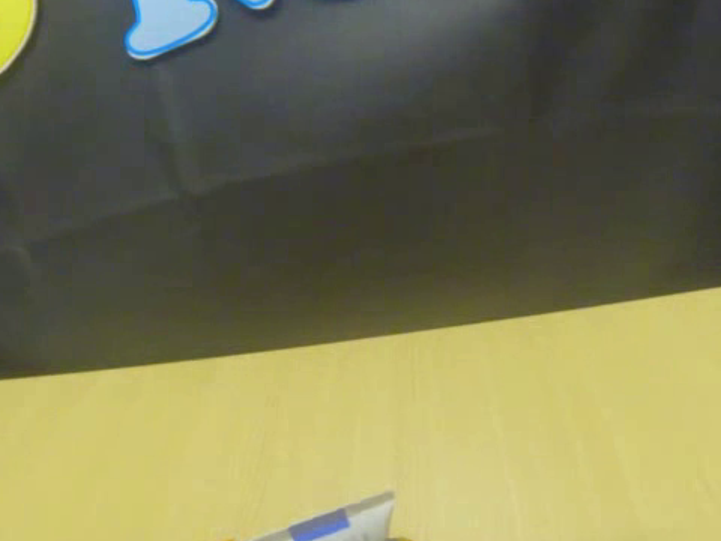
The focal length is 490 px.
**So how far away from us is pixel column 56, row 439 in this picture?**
Maybe 395 millimeters.

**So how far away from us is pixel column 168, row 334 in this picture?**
Maybe 519 millimeters.

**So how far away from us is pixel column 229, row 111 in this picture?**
Maybe 401 millimeters.

